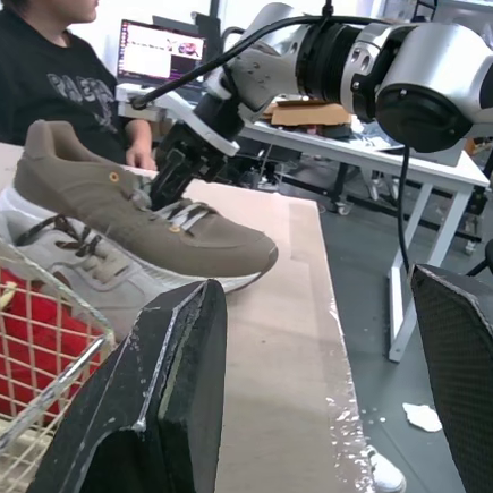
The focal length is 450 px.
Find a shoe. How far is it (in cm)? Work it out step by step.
Location: (184, 243)
Opposite edges: (19, 160), (262, 274)
Span in pixels = sqrt((262 - 19)^2 + (274 - 160)^2) = 268 px
Real span ≈ 21.3 cm
Distance from the camera = focal length * real span / span in pixels = 450 * 21.3 / 268 = 35.8 cm
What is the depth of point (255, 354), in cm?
33.5
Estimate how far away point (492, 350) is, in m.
0.066
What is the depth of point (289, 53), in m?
0.333
